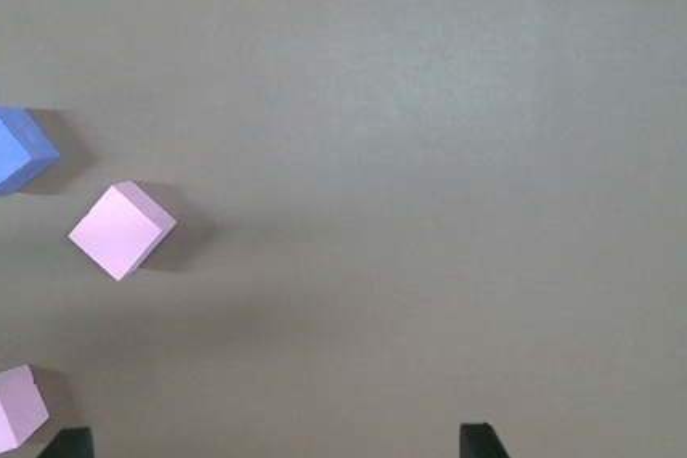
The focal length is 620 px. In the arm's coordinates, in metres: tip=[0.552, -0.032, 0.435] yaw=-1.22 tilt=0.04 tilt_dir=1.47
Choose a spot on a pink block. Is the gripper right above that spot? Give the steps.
Pink block: pixel (126, 224)
Going straight down, the gripper lands at: (320, 223)
Gap right in the image ≈ -0.167 m
Gap up in the image ≈ 0.010 m
Image right, in the arm's axes = (cos(yaw), sin(yaw)) = (cos(-1.22), sin(-1.22)) = (0.344, -0.939)
Image up, in the arm's axes = (-sin(yaw), cos(yaw)) = (0.939, 0.344)
Move = gap right × image right + gap up × image up = -0.167 × (0.344, -0.939) + 0.010 × (0.939, 0.344) = (-0.048, 0.160) m
Target = tip + move = (0.552, -0.032) + (-0.048, 0.160) = (0.504, 0.128) m
Length of the move = √((-0.048)² + 0.160²) = 0.167 m
Lined up (within 0.02 m)? 0.167 ≥ 0.02, so no
